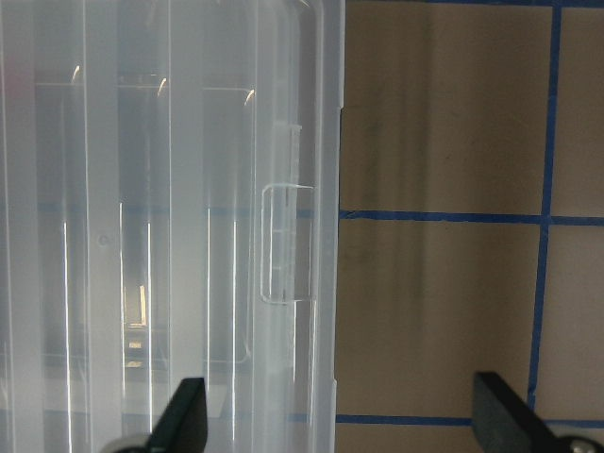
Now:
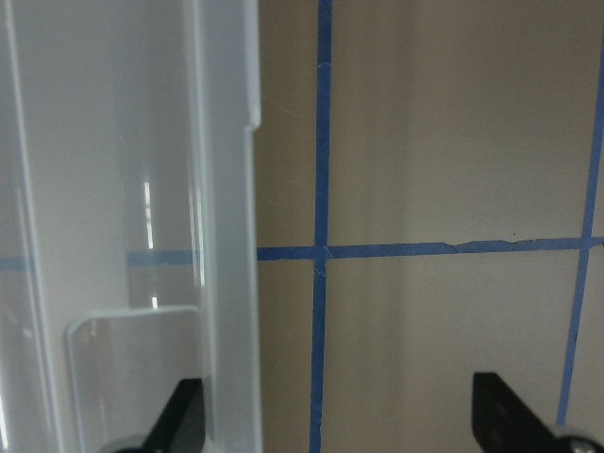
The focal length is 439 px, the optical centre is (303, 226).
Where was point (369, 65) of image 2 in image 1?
[583, 97]
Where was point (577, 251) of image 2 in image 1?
out of view
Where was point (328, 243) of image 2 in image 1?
[551, 214]
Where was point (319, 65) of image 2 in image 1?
[549, 97]
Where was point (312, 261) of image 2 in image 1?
[539, 226]
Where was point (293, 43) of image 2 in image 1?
[533, 85]
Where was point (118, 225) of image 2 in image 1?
[419, 194]
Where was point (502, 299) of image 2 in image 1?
out of view
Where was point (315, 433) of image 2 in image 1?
[534, 353]
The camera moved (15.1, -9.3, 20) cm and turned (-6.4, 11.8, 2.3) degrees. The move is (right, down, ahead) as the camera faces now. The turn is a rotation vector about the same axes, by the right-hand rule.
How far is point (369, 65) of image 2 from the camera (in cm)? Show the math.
In image 1: (583, 97)
Lens distortion: small
Without the rotation = (583, 97) rotated by (6.4, -11.8, -2.3) degrees = (471, 49)
Disparity in x = 471 − 369 = 102 px
Pixels from centre = 471 − 303 = 168 px
Depth = (focal length × move right − pixels from centre × move ahead) / disparity = (439 × 15.1 − 168 × 20) / 102 = (6628.9 − 3360) / 102 = 3268.9 / 102 = 32.0 cm
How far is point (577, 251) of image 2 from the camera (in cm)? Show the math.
In image 1: out of view, so can't triangulate
Depth ≈ 38.0 cm
